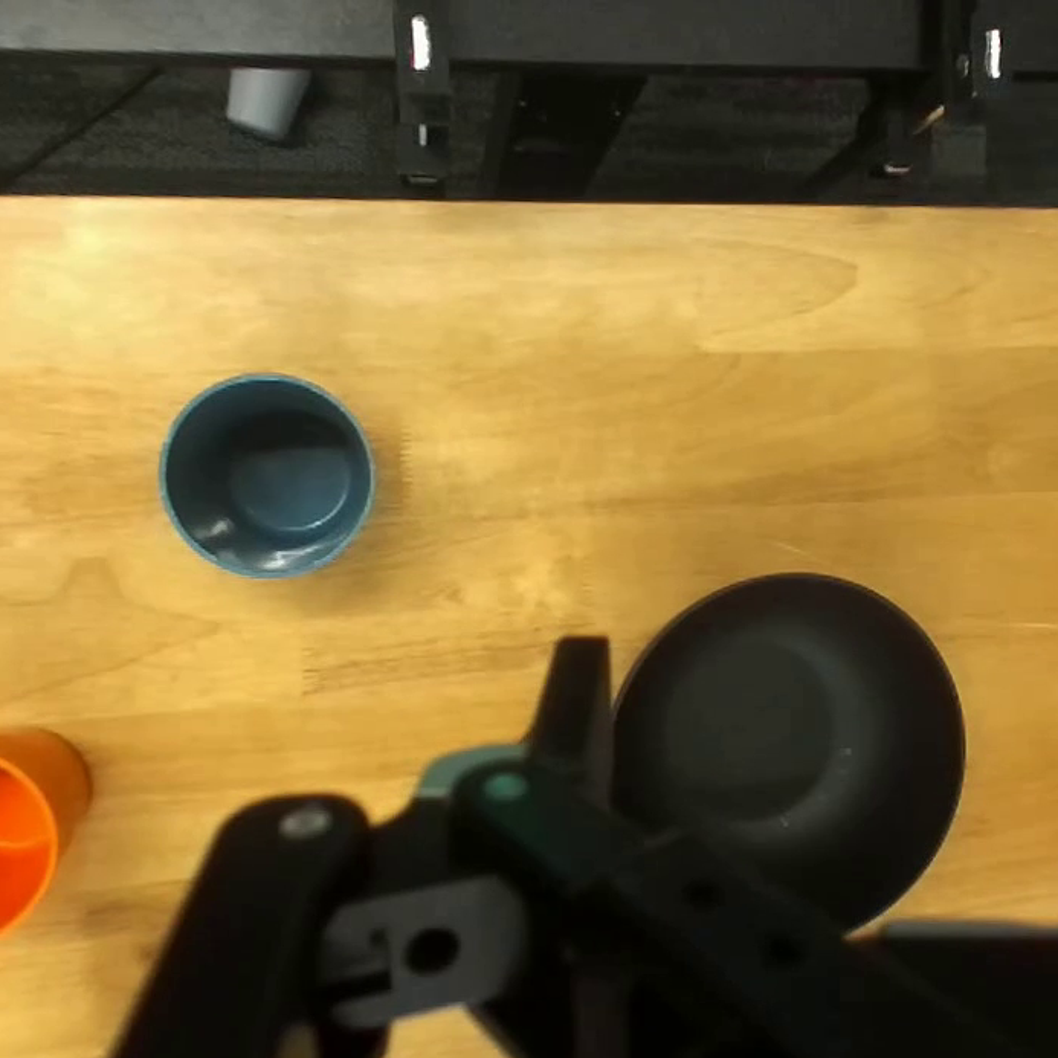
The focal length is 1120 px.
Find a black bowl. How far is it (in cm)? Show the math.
Location: (791, 715)
Edges: (645, 652), (954, 806)
Span in the image = √((954 − 645)² + (806 − 652)²) = 345 px
True span ≈ 16.2 cm
Distance = focal length × true span ÷ span in the image = 1120 × 16.2 ÷ 345 = 52.6 cm
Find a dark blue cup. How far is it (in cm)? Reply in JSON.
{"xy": [269, 463], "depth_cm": 49.8}
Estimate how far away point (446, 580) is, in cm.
52.5
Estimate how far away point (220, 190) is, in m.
1.207
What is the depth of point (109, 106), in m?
1.182
